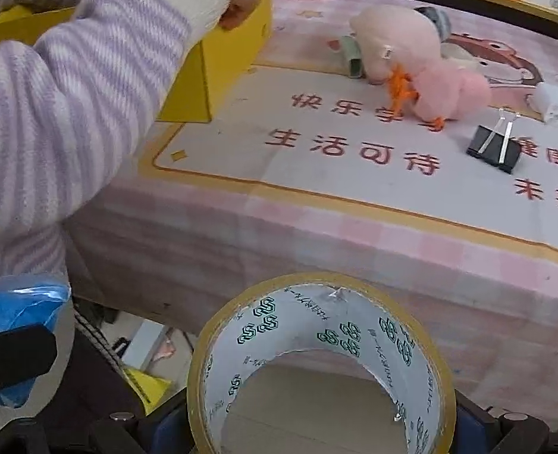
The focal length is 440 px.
Input: Taking the point at (22, 386) as the reference, how far behind it is the point at (554, 358) in depth? (Unit: metres) Number only.
Output: 0.126
Input: Taking the point at (159, 25) as the reference, how far behind it is the point at (414, 89) in depth? (Unit: metres) Number only.
Output: 0.120
Input: Taking the point at (425, 349) as the reference, how far behind it is the point at (15, 36) in depth? (Unit: metres) Number only.
Output: 0.203
Input: The point at (259, 62) is how far from the camera? (Unit: metres) Number only.
Output: 0.460
Input: Calculate the distance from the point at (22, 386) to the point at (414, 89). (Unit: metres) Number only.
Output: 0.339
Input: The point at (554, 358) is how far from the point at (425, 349)? (Unit: metres) Number only.
Output: 0.214
